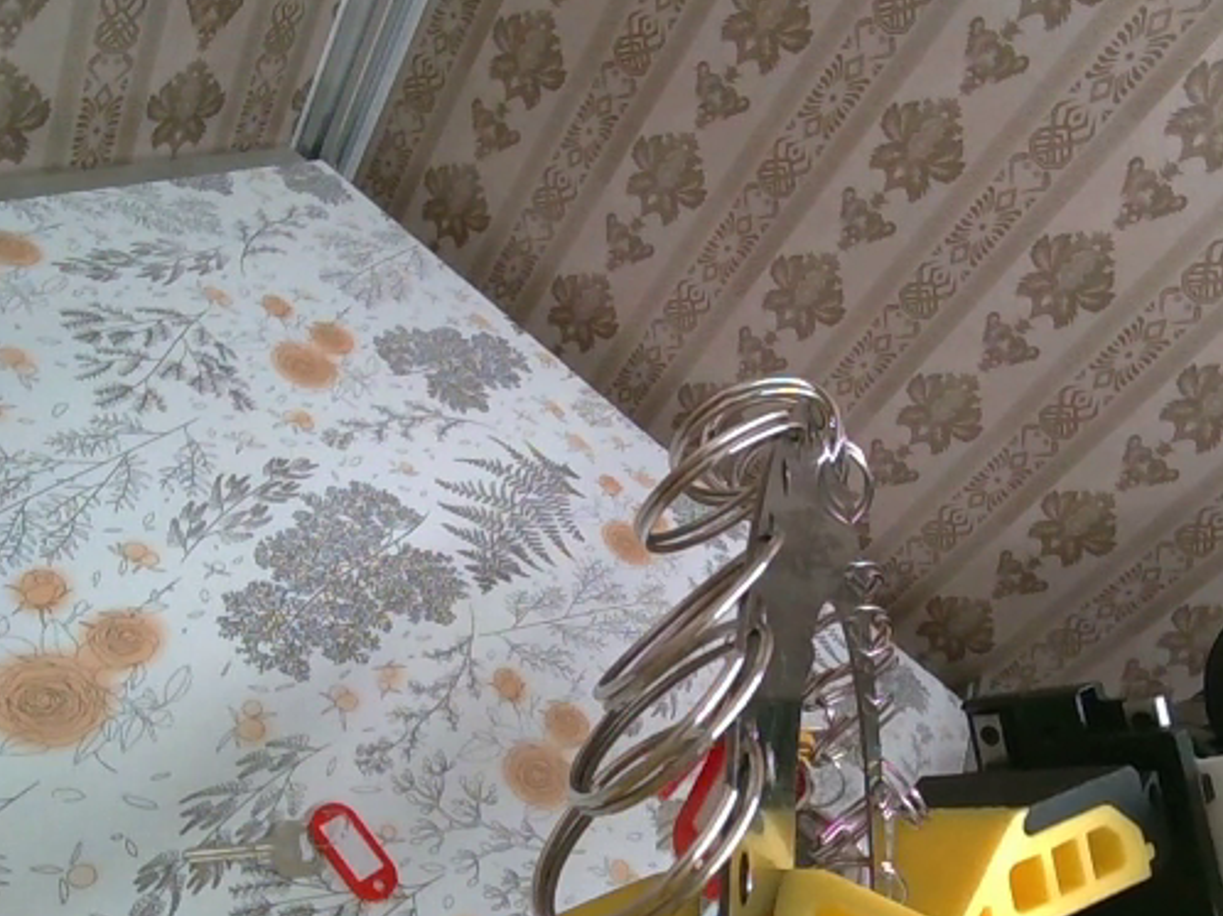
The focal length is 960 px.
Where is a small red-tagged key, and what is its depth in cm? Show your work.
Pixel: (340, 833)
Edges: (318, 808), (389, 896)
Span in the image = √((389 - 318)² + (896 - 808)²) = 113 px
Actual span ≈ 4.9 cm
Depth = focal length × actual span / span in the image = 960 × 4.9 / 113 = 41.6 cm
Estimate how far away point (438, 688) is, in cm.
50.2
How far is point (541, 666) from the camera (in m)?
0.555
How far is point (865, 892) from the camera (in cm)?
8.3
